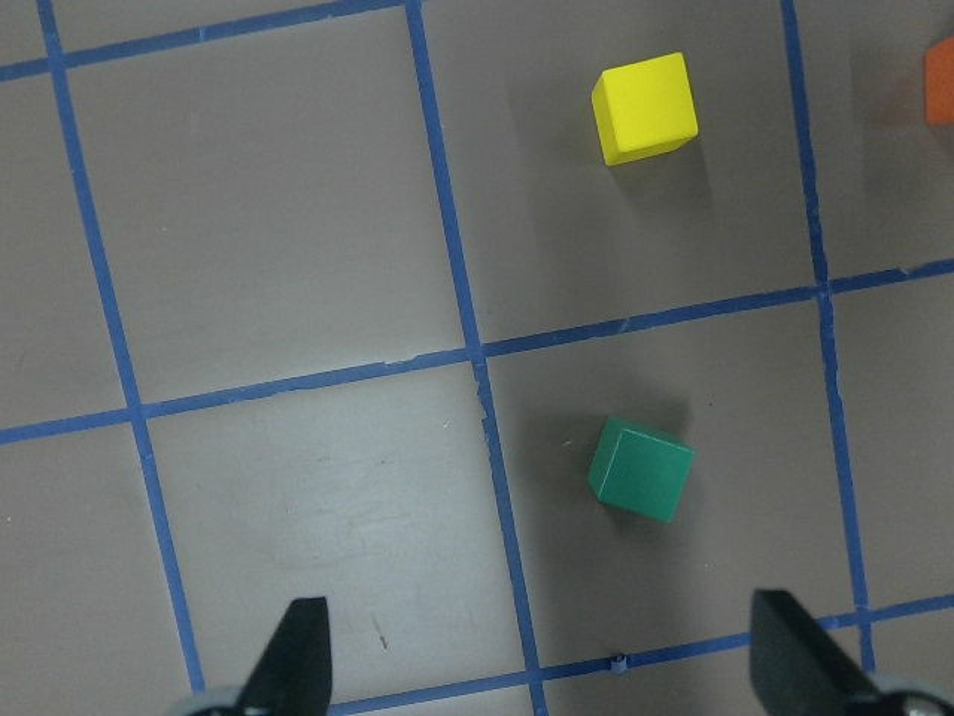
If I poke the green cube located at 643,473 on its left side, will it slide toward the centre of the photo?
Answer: No.
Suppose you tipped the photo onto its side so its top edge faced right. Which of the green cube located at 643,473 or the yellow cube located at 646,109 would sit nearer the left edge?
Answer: The green cube.
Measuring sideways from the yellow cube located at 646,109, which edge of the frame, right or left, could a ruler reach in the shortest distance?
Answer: Right.
